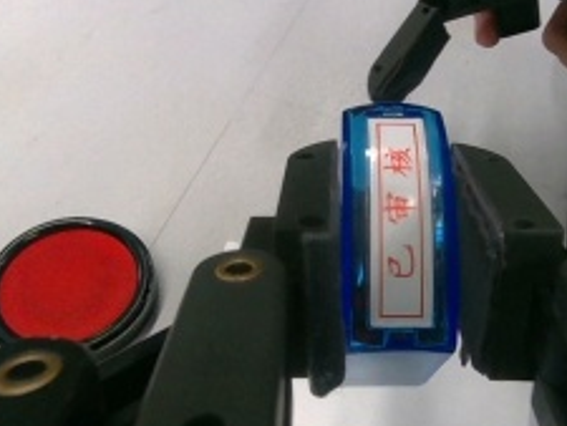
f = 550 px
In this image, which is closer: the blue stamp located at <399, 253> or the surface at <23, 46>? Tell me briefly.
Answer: the blue stamp located at <399, 253>
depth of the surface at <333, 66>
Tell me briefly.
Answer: The surface at <333, 66> sits about 14.0 inches away.
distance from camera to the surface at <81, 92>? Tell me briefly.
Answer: I'd say 13.0 inches.
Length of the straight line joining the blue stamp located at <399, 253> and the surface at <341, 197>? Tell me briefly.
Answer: Somewhere around 0.6 inches.
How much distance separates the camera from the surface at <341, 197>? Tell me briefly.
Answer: The camera is 3.8 inches from the surface at <341, 197>.
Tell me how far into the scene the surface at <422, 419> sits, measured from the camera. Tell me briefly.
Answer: 8.7 inches, roughly.
